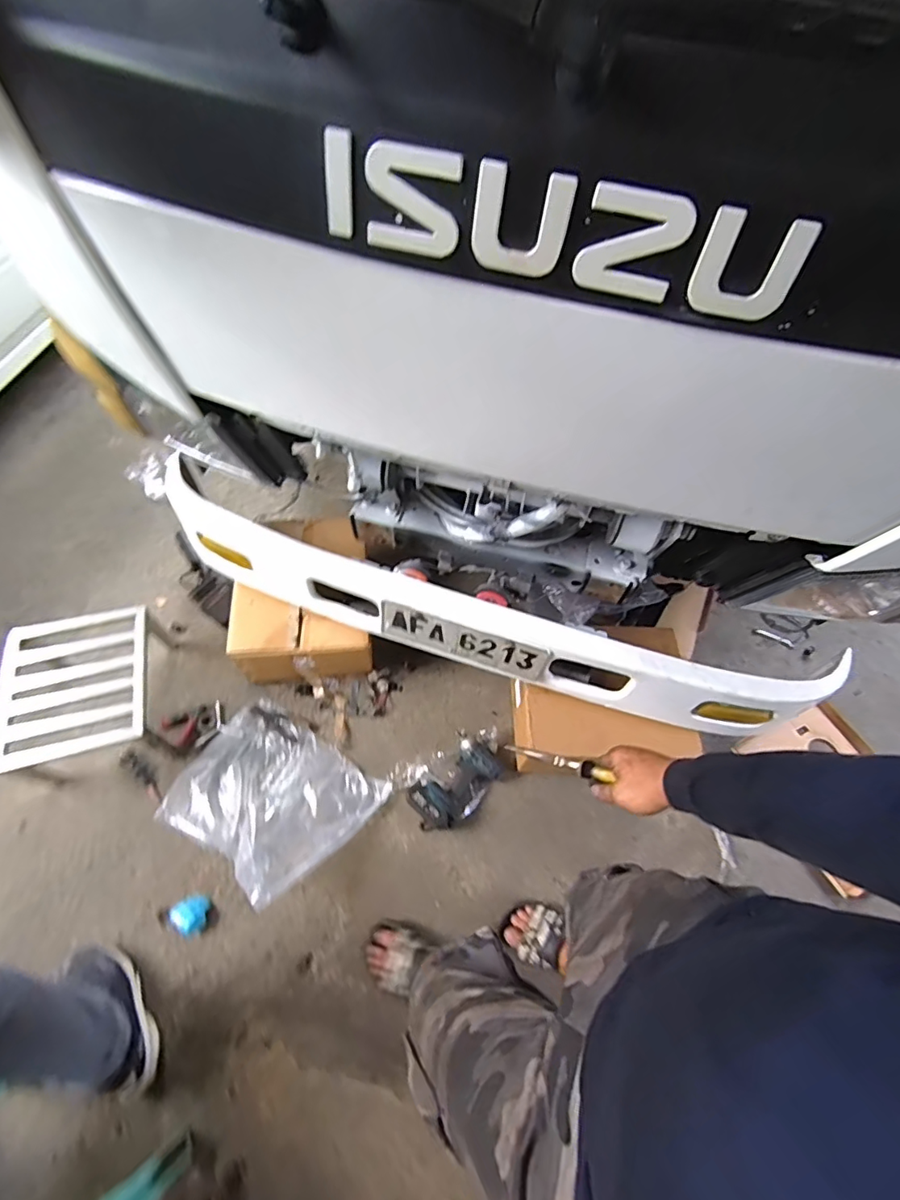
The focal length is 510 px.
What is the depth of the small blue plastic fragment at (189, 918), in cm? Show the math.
Edges: (166, 911), (211, 911)
True size: about 9.9 cm
Apparent size = 211 - 166 = 45 px
Depth = focal length * true size / apparent size = 510 * 9.9 / 45 = 112.2 cm
